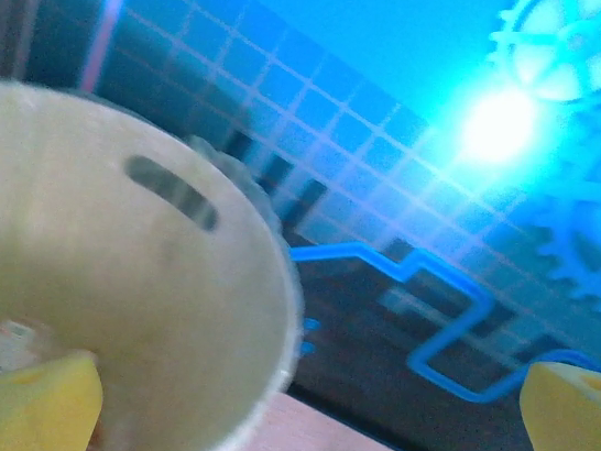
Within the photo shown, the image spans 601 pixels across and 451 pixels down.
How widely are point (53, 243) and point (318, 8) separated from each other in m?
0.295

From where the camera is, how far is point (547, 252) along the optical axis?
0.427 metres

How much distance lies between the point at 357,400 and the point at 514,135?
416 millimetres

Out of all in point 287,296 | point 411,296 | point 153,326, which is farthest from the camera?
point 411,296

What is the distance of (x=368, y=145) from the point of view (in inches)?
15.55

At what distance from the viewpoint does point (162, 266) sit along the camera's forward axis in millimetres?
375

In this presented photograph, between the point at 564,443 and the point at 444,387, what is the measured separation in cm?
53.2

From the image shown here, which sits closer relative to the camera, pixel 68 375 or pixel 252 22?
pixel 68 375

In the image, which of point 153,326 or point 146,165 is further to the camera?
point 153,326

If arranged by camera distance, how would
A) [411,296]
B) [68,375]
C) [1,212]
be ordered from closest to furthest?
[68,375], [1,212], [411,296]

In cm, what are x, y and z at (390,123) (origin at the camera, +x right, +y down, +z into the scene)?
(8.0, -9.1, 38.1)

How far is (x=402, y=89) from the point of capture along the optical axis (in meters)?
0.363

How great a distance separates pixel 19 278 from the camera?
374 millimetres

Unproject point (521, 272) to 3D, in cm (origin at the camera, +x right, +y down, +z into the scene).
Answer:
(23.1, 4.9, 44.5)

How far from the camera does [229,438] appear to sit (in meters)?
0.196

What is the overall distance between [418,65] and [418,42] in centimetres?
1.8

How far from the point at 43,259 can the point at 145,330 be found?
0.111 meters

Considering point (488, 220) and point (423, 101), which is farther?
point (488, 220)

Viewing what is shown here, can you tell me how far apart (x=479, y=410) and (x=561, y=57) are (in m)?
0.457

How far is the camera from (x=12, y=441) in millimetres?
69

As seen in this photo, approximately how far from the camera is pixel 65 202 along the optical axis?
13.67 inches

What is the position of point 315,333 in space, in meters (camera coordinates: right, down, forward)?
(0.019, 0.137, 0.541)

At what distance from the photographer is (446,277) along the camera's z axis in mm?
463
